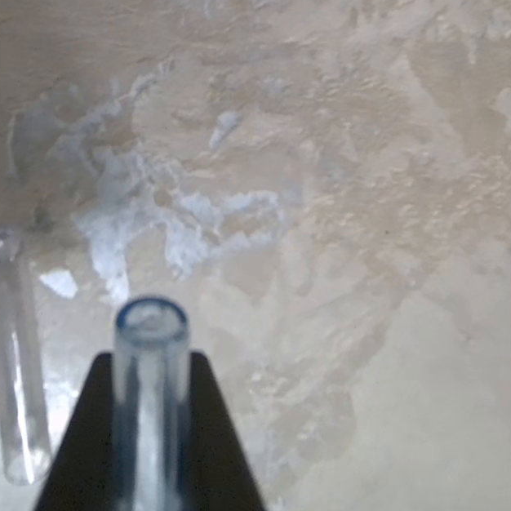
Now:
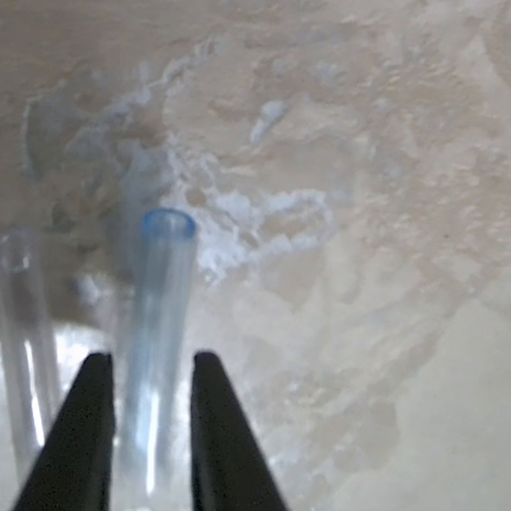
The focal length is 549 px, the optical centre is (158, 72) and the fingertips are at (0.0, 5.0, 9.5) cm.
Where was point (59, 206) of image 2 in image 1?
[42, 208]
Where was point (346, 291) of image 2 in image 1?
[300, 285]
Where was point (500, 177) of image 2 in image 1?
[431, 178]
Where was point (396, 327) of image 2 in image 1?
[347, 319]
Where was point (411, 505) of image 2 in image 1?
[372, 494]
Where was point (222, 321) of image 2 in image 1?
[190, 314]
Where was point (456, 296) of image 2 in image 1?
[399, 288]
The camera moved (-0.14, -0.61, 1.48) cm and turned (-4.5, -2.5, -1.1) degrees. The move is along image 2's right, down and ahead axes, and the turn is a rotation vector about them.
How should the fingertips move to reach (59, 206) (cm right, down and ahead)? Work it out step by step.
Same point in image 1: (42, 208)
Lens distortion: small
With the camera's turn undone = (42, 208) rotated by (4.5, 2.5, 1.1) degrees = (66, 160)
Parallax in y = 160 - 206 = -46 px
Pixels from centre = 160 - 72 = 88 px
Depth = (focal length · move down - pixels from centre · move ahead) / parallax = (549 · (-0.61) - 88 · 1.48) / (-46) = (-334.89 - 130.24) / (-46) = -465.13 / (-46) = 10.1 cm
Right of the camera ≈ -1.8 cm
Down from the camera ≈ 2.3 cm
From the fingertips = (right, down, depth) - fingertips = (-1.8, 2.3, 10.1) - (0.0, 5.0, 9.5) = (-1.8, -2.7, 0.6) cm
Would closing now pinch that exact spot? no
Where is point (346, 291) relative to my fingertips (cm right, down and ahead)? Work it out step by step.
Same point in image 1: (300, 285)
Lens distortion: small
With the camera's turn undone = (300, 285) rotated by (4.5, 2.5, 1.1) degrees = (318, 242)
Parallax in y = 242 - 291 = -49 px
Pixels from centre = 242 - 72 = 170 px
Depth = (focal length · move down - pixels from centre · move ahead) / parallax = (549 · (-0.61) - 170 · 1.48) / (-49) = (-334.89 - 251.6) / (-49) = -586.49 / (-49) = 12.0 cm
Right of the camera ≈ 4.1 cm
Down from the camera ≈ 4.5 cm
From the fingertips = (right, down, depth) - fingertips = (4.1, 4.5, 12.0) - (0.0, 5.0, 9.5) = (4.1, -0.5, 2.5) cm
Would closing now pinch that exact spot? no
